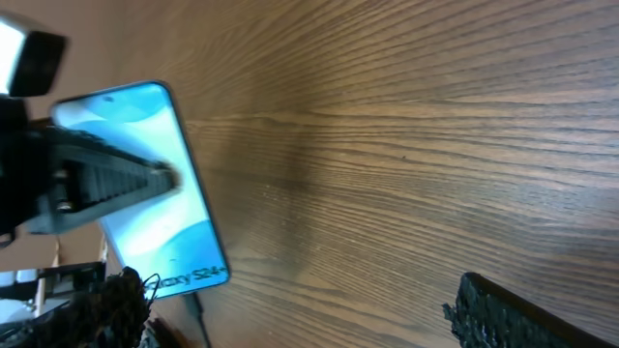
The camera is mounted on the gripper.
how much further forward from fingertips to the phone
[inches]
Around 4.4 inches
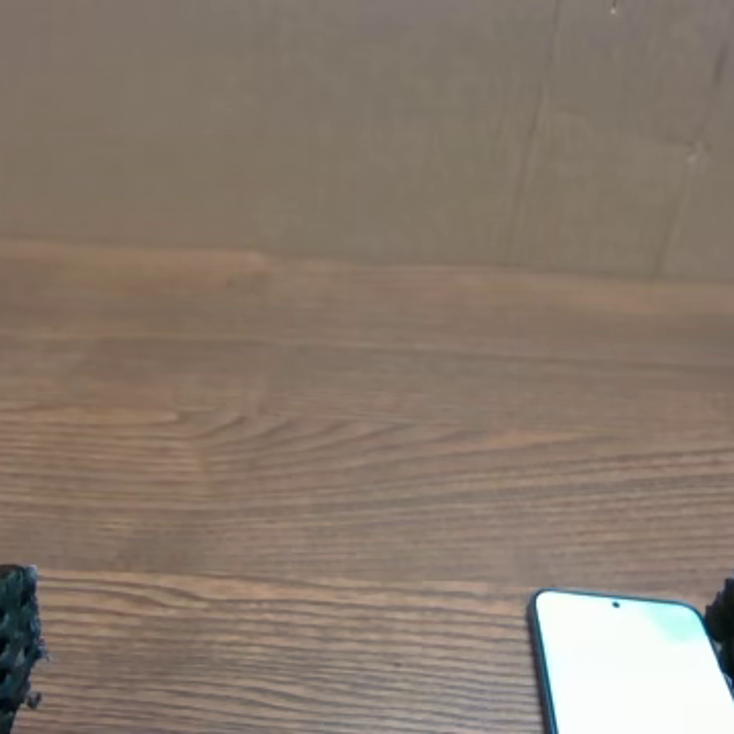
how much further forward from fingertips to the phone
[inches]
Around 4.4 inches
